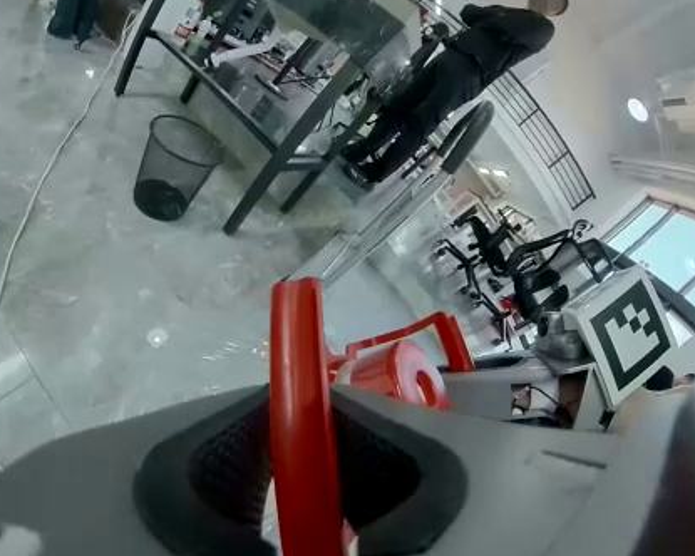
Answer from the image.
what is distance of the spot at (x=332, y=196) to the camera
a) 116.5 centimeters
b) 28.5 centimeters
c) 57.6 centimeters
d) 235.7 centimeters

a) 116.5 centimeters

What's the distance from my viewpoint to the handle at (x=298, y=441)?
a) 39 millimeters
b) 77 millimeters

b) 77 millimeters

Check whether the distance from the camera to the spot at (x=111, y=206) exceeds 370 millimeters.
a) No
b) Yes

b) Yes

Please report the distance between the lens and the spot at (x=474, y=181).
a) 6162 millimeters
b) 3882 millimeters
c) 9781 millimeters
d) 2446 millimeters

a) 6162 millimeters

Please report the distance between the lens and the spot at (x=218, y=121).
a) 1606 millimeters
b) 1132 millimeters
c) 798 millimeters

b) 1132 millimeters

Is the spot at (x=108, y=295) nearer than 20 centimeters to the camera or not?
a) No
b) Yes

a) No

